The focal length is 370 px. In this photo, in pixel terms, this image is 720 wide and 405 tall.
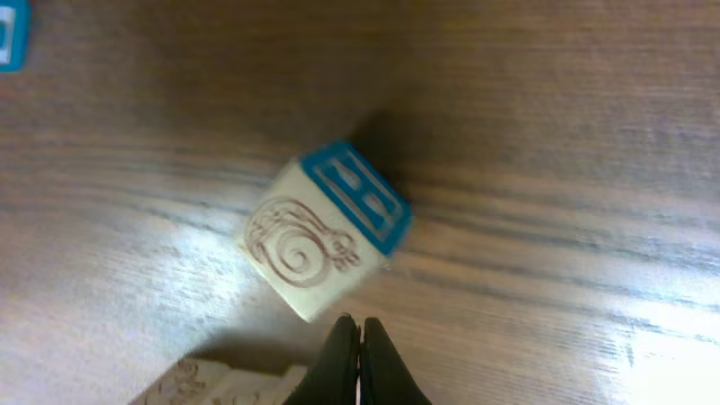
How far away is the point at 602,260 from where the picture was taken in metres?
0.09

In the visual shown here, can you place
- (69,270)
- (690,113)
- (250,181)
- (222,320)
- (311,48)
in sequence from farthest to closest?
(69,270)
(222,320)
(250,181)
(311,48)
(690,113)

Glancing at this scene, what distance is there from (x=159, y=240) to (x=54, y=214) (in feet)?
0.20

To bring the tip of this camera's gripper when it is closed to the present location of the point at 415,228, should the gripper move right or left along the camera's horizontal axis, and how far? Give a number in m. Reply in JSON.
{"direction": "right", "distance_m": 0.017}

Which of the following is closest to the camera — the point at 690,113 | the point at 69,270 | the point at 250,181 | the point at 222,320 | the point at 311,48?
the point at 690,113

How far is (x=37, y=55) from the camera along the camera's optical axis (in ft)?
0.45

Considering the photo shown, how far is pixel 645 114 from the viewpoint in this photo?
0.08m

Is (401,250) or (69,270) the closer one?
(401,250)

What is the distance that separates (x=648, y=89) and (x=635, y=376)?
7.6cm

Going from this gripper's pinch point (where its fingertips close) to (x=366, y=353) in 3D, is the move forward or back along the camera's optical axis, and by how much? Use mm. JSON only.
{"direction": "back", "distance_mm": 23}

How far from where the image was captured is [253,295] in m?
0.14

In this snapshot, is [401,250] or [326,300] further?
[401,250]

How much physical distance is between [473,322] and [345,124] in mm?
70

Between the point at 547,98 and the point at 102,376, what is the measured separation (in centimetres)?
24.6

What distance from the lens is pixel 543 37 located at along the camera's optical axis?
0.267 feet

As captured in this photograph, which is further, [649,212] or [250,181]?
[250,181]

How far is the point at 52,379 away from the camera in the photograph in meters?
0.22

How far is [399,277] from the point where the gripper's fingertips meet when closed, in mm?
26

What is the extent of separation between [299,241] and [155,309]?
0.382 ft

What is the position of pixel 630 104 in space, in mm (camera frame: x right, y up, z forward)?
(61, 22, 80)

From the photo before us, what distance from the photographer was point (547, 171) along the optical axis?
0.09 metres

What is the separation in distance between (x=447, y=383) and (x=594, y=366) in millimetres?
44

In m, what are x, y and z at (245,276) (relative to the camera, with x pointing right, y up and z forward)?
(-0.042, -0.028, 0.136)

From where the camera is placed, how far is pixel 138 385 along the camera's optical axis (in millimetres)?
187

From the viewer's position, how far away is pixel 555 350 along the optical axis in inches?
4.10

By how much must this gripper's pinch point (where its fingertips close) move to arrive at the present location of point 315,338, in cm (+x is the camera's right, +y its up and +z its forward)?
(-1.5, -1.5, 3.9)

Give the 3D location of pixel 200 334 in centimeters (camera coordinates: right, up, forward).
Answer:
(-6.7, -5.7, 15.7)
